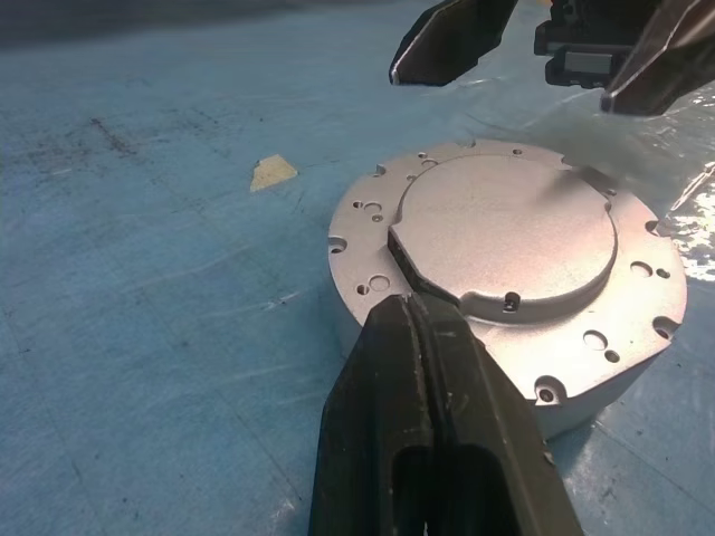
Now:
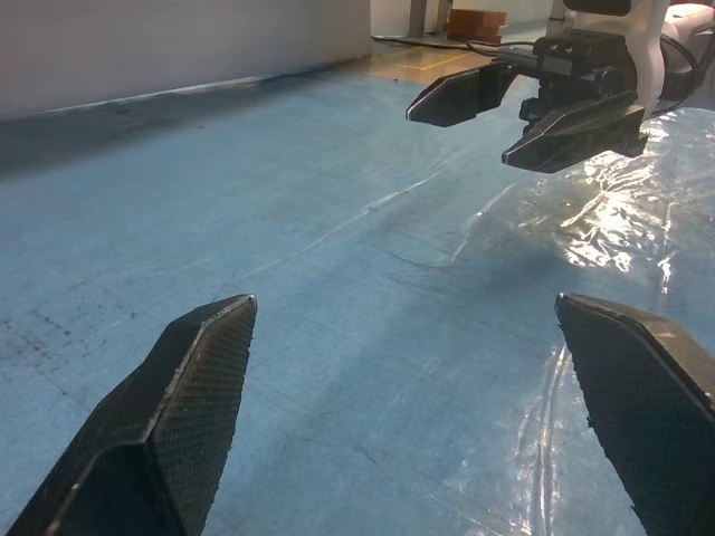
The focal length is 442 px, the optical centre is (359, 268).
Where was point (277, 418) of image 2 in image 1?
hidden
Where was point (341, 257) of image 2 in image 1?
[426, 110]
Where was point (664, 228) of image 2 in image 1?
out of view
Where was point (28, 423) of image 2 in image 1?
[193, 160]
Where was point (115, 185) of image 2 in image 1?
[249, 44]
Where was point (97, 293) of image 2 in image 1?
[236, 104]
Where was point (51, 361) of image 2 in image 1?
[206, 133]
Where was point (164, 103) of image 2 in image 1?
out of view
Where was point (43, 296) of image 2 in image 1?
[198, 100]
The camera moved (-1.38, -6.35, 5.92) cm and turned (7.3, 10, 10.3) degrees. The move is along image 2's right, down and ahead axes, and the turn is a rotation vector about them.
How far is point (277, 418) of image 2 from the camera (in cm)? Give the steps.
In image 1: hidden, so can't triangulate
Depth: about 15.6 cm
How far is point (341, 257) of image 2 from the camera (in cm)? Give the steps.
In image 1: (426, 110)
Lens distortion: small
With the camera's turn undone = (426, 110) rotated by (-7.3, -10, -10.3) degrees = (325, 169)
Disparity in y = 169 - 257 = -88 px
Pixels from centre = 169 - 268 = -99 px
Depth = (focal length * move down - pixels from centre * move ahead) / disparity = (442 * (-6.35) - (-99) * 5.92) / (-88) = (-2806.7 - (-586.08)) / (-88) = -2220.62 / (-88) = 25.2 cm
